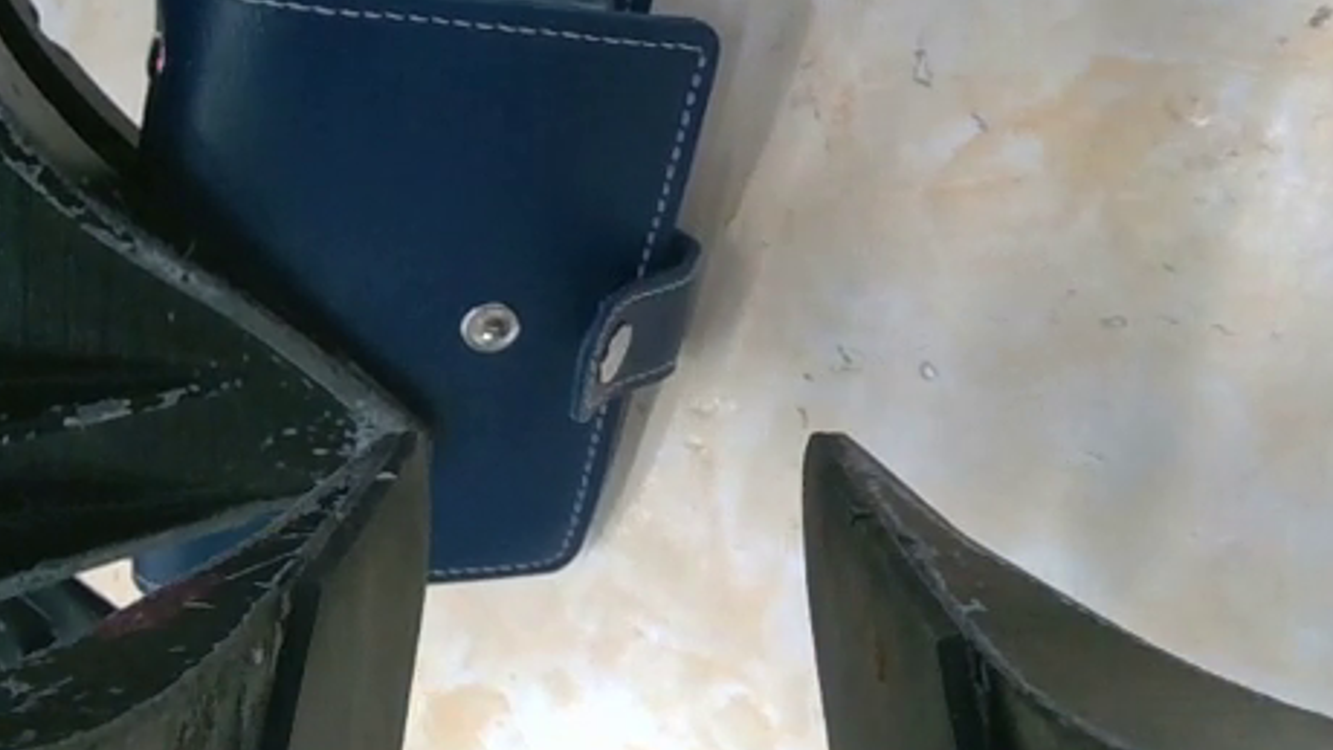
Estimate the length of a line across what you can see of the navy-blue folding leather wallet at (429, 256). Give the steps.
Real span ≈ 7.2 cm
Edge pixels: (203, 236), (694, 281)
Span in the image = √((694 − 203)² + (281 − 236)²) = 493 px
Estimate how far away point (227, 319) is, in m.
0.168
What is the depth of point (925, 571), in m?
0.099
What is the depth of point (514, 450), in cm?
19.9
